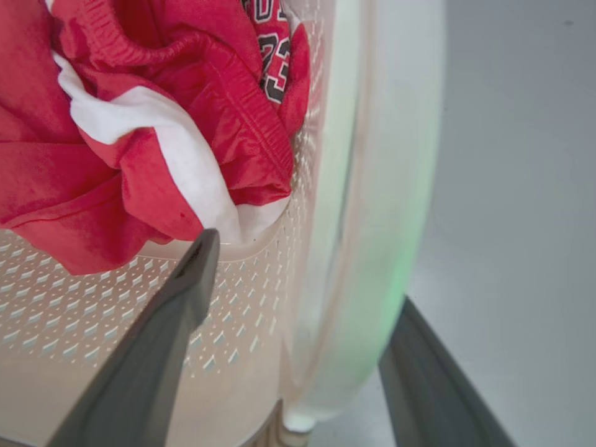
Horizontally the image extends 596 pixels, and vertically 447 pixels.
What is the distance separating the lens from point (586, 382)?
25.9cm

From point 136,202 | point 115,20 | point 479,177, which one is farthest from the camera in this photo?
point 479,177

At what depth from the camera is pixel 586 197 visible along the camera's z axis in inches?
8.51

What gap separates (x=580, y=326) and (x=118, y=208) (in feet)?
1.17

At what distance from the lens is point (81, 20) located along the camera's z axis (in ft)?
0.46

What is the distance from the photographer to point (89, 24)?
0.457ft

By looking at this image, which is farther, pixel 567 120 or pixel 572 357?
pixel 572 357

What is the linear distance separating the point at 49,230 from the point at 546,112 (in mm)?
319

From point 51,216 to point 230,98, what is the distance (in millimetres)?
127

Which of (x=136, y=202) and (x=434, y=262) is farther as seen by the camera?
(x=434, y=262)

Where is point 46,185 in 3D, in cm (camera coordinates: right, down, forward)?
(-14.8, -2.2, 16.7)

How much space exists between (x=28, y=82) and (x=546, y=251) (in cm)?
35.7

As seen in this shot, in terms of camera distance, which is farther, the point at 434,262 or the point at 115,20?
the point at 434,262

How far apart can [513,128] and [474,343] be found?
156 mm

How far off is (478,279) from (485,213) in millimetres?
50

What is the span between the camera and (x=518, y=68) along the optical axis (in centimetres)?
19.7

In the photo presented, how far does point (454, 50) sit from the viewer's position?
0.643 feet

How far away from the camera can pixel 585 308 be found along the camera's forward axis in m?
0.24

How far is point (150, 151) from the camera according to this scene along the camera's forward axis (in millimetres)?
168

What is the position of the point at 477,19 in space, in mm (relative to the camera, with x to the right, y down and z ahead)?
(110, -125, 191)

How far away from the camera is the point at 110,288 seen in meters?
0.19

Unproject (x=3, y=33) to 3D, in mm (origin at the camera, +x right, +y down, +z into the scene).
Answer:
(-165, -107, 151)

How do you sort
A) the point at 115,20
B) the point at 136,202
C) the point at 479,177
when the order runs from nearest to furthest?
1. the point at 115,20
2. the point at 136,202
3. the point at 479,177
